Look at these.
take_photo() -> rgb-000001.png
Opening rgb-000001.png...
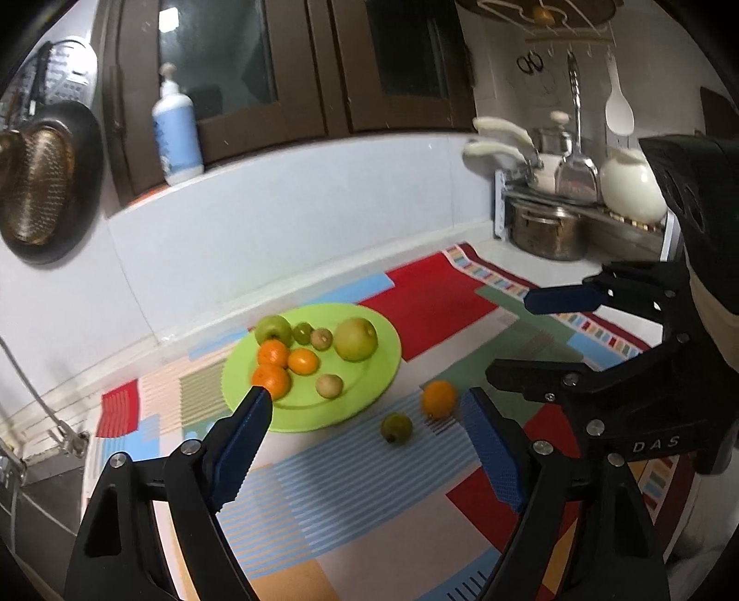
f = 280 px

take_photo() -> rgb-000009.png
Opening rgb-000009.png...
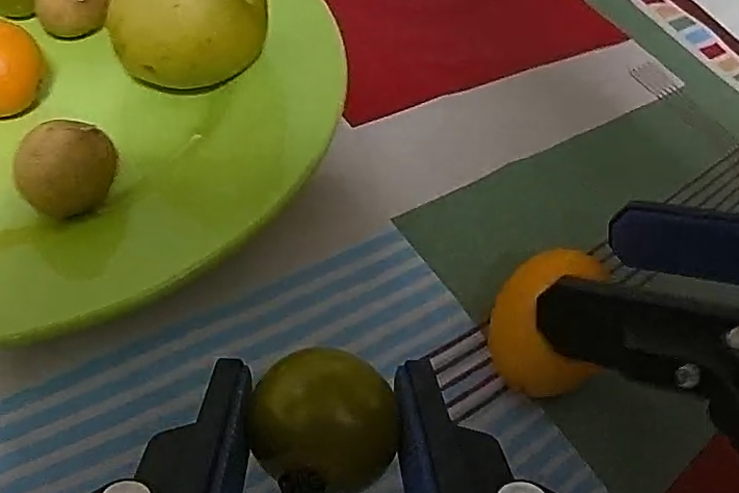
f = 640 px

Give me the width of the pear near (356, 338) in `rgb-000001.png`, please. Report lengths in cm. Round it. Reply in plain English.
To grasp the pear near (356, 338) in `rgb-000001.png`, the gripper must open about 5 centimeters.
